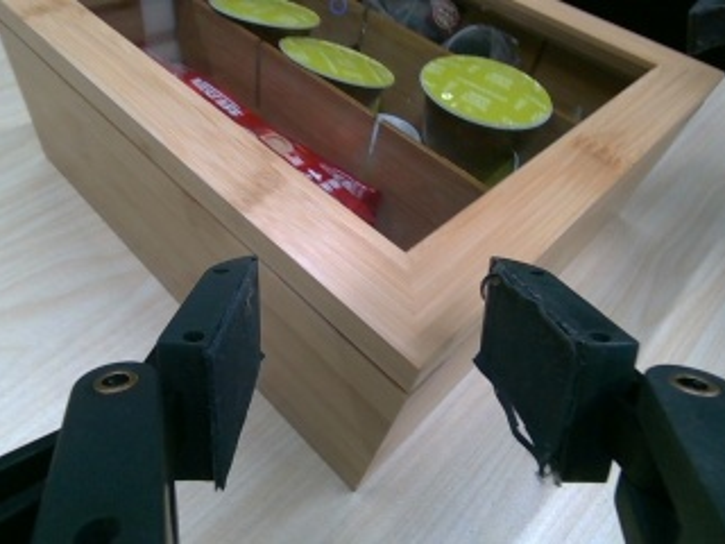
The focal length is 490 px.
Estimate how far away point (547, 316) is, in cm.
7.7
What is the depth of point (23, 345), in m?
0.189
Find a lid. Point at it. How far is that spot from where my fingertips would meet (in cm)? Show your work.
Where the fingertips would meet: at (377, 300), depth ≈ 11.2 cm
Lid: at (479, 87), depth ≈ 19.4 cm
Forward = object depth − fingertip depth = 19.4 − 11.2 = 8.2 cm
Right of the fingertips ≈ 4.8 cm
Down from the fingertips ≈ -7.9 cm
Straight-line distance = √(forward² + right² + down²) = √(8.2² + 4.8² + (-7.9)²) = 12.4 cm
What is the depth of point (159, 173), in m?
0.155
